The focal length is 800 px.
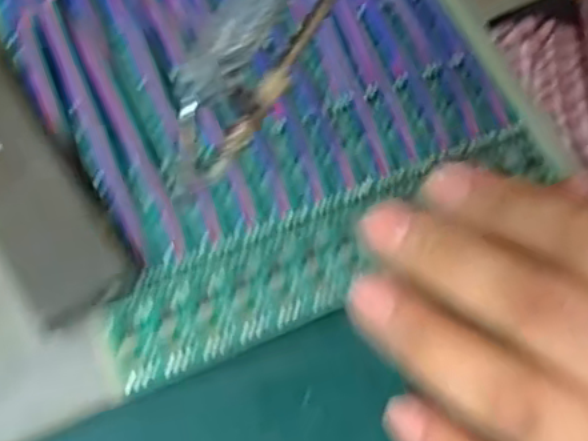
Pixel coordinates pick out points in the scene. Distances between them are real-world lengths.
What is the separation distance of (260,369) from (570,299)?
10.2 centimetres

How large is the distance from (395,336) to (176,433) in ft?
0.263

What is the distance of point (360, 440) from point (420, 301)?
6.8 cm

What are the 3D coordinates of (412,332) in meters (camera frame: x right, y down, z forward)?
(0.029, 0.027, 0.199)

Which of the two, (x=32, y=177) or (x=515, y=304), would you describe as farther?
(x=32, y=177)

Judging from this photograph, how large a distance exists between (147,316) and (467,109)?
12.9 cm

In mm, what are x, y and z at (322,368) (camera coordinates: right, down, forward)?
(8, 45, 254)

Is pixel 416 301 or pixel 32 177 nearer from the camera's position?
pixel 416 301

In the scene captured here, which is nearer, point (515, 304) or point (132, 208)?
point (515, 304)

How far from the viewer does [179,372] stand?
23.9cm

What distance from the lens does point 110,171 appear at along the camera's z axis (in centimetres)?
25.6

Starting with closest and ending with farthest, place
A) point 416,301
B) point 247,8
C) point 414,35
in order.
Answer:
1. point 247,8
2. point 416,301
3. point 414,35

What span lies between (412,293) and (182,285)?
7.8 centimetres

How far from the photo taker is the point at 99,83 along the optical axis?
0.260 m

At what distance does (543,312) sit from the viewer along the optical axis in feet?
0.606

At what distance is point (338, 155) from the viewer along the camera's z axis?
0.268 meters

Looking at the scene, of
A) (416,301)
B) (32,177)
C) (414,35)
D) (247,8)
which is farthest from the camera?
(414,35)

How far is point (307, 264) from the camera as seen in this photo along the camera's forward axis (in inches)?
9.96

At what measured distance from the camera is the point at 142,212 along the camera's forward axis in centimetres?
25.4

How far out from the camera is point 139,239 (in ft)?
0.823

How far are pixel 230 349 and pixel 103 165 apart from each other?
0.071 meters

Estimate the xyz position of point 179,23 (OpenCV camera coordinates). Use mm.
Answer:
(-40, -69, 270)

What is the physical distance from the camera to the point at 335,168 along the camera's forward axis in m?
0.266
